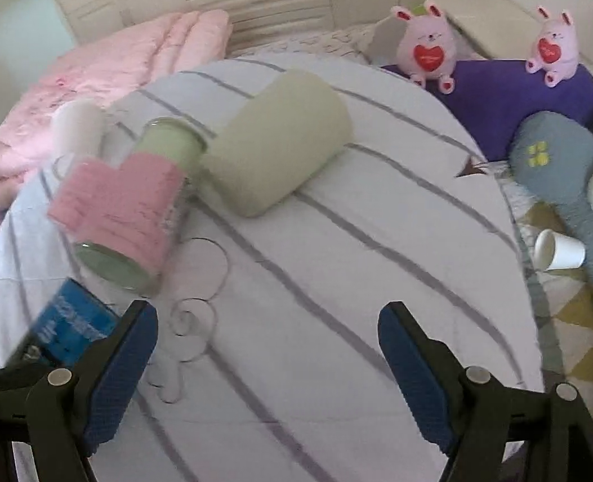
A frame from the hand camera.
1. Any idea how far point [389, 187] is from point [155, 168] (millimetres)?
About 176 millimetres.
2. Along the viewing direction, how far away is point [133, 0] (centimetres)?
About 146.8 centimetres.
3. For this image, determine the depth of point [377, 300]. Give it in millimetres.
About 206 millimetres.
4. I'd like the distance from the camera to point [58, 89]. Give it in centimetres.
About 99.2 centimetres.
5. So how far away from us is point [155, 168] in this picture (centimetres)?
About 23.5 centimetres.
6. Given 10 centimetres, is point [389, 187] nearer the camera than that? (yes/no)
No.
